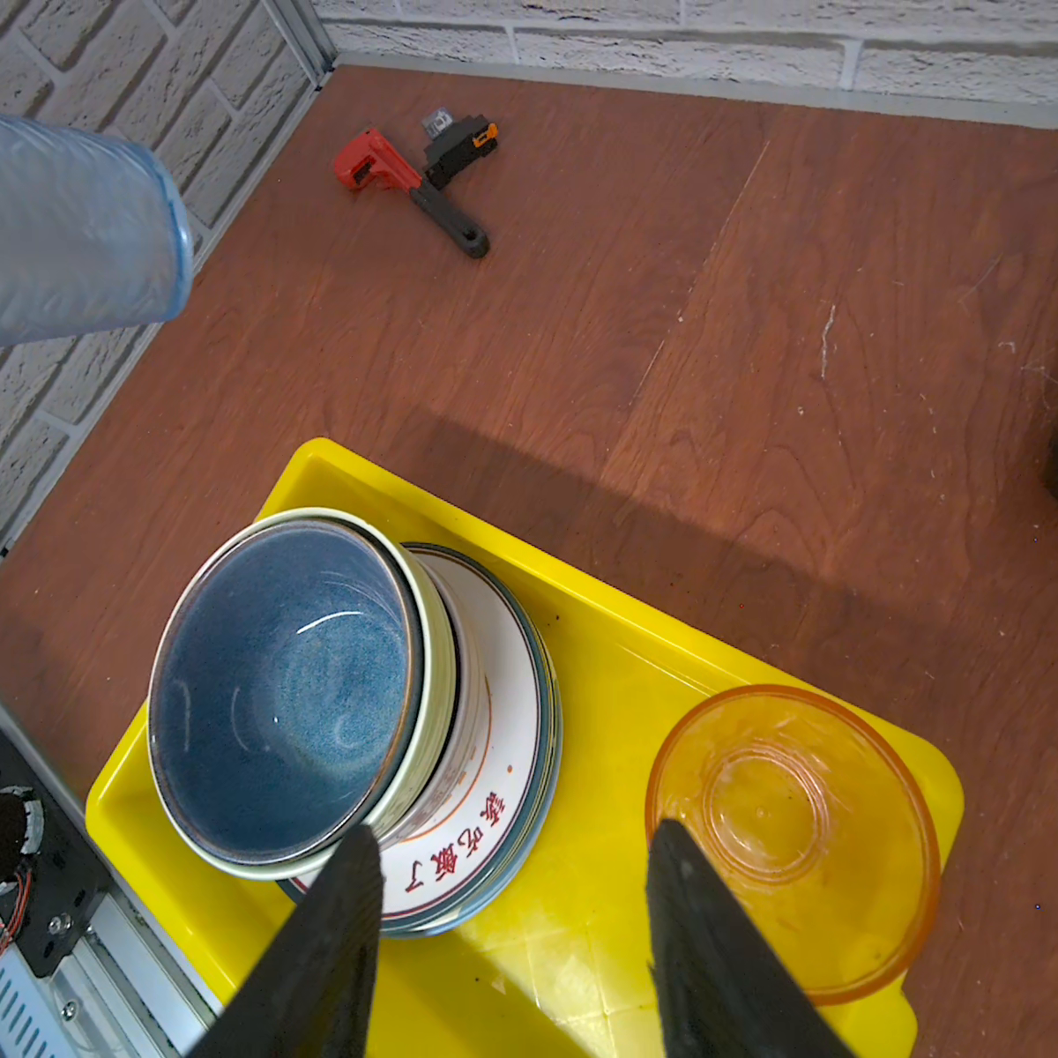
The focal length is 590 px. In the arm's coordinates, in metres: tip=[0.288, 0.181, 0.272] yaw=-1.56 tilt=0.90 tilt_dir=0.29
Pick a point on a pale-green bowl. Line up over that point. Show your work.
Pale-green bowl: at (435, 677)
Where the gripper would land: (666, 795)
Offset right in the image ≈ -0.078 m
Offset up in the image ≈ 0.047 m
Image right, in the arm's axes = (cos(yaw), sin(yaw)) = (cos(-1.56), sin(-1.56)) = (0.011, -1.000)
Image up, in the arm's axes = (-sin(yaw), cos(yaw)) = (1.000, 0.011)
Move = offset right × image right + offset up × image up = -0.078 × (0.011, -1.000) + 0.047 × (1.000, 0.011) = (0.046, 0.079) m
Goal = tip + move = (0.288, 0.181) + (0.046, 0.079) = (0.334, 0.260) m
Length of the move = √(0.046² + 0.079²) = 0.091 m
Already lined up (within 0.02 m)? 0.091 ≥ 0.02, so no
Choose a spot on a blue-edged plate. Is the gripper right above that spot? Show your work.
Blue-edged plate: at (552, 715)
Where the gripper would land: (666, 795)
Offset right in the image ≈ -0.052 m
Offset up in the image ≈ 0.039 m
Image right, in the arm's axes = (cos(yaw), sin(yaw)) = (cos(-1.56), sin(-1.56)) = (0.011, -1.000)
Image up, in the arm's axes = (-sin(yaw), cos(yaw)) = (1.000, 0.011)
Move = offset right × image right + offset up × image up = -0.052 × (0.011, -1.000) + 0.039 × (1.000, 0.011) = (0.038, 0.052) m
Goal = tip + move = (0.288, 0.181) + (0.038, 0.052) = (0.326, 0.233) m
Length of the move = √(0.038² + 0.052²) = 0.064 m
Lined up (within 0.02 m)? 0.064 ≥ 0.02, so no
